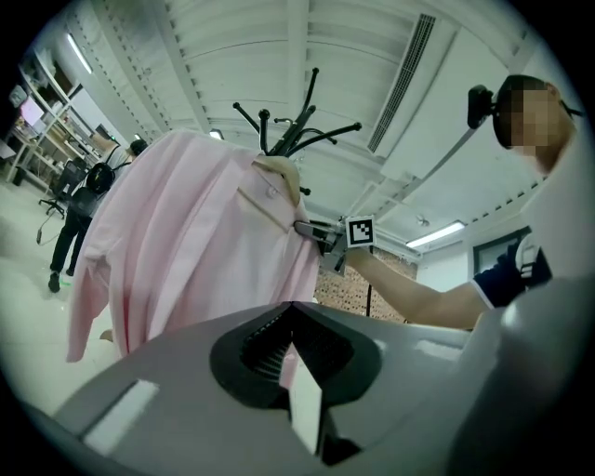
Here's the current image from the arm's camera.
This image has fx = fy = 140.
Query: Which has the larger distance to the camera, point (348, 291) or point (300, 160)?
Result: My answer is point (348, 291).
Query: How much distance separates the camera from point (317, 255)? Give it in cm. No need to be exact.
Result: About 38 centimetres from the camera.
Query: distance camera point (235, 114)
Give it in cm. No need to be exact.
Result: Its depth is about 162 centimetres.
Query: Work out how far point (327, 163) is from the camera's viewpoint. Give it in cm. No need to be exact.
Result: Its depth is about 201 centimetres.
Query: Range to point (272, 137)? Give it in cm. No need to be exact.
Result: Maybe 187 centimetres.
Query: From the camera, how far is point (243, 142)? Give it in cm. No need to be exact.
Result: The depth is 215 centimetres.
Query: If I drew a straight line from point (300, 160) to point (327, 163), how long would it be? Give it in cm. No need to be exact.
Result: About 45 centimetres apart.
